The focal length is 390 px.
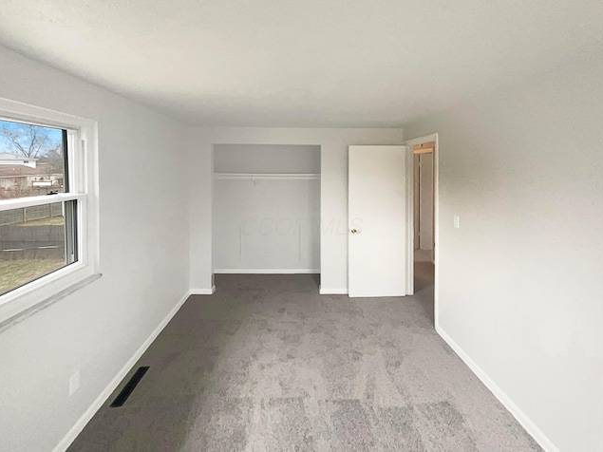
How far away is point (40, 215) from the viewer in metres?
2.14

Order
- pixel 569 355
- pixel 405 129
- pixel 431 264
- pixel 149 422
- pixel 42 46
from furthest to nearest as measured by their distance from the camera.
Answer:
1. pixel 431 264
2. pixel 405 129
3. pixel 149 422
4. pixel 569 355
5. pixel 42 46

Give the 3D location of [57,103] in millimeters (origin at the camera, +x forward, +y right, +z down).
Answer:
(2117, -1323, -662)

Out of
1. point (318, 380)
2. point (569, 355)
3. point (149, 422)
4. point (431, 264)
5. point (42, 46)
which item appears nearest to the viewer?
point (42, 46)

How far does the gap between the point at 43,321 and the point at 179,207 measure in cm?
268

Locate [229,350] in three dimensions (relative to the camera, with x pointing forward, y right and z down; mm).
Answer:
(3419, -632, 1094)

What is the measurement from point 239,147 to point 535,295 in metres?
4.68

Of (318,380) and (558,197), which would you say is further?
(318,380)

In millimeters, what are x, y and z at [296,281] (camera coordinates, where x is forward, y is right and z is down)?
(5766, -70, 820)

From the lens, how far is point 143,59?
6.49 ft

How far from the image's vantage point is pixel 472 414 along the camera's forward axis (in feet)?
8.19

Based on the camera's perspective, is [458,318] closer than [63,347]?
No

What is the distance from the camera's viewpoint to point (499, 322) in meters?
2.74

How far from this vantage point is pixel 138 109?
10.5ft

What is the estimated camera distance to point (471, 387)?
282 cm

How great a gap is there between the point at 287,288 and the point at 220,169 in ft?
6.99

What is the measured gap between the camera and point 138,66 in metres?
2.11

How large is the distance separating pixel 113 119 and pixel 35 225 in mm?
1010

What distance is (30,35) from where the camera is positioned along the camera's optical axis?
1585 millimetres

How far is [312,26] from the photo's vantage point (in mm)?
1538

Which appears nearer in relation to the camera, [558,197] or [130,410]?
[558,197]

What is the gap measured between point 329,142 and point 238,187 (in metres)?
1.81

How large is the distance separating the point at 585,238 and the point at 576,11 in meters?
1.06
